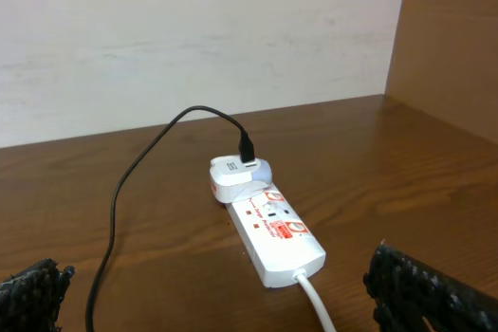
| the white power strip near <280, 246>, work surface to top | 1.2 inches. |
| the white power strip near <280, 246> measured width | 2.6 inches. |
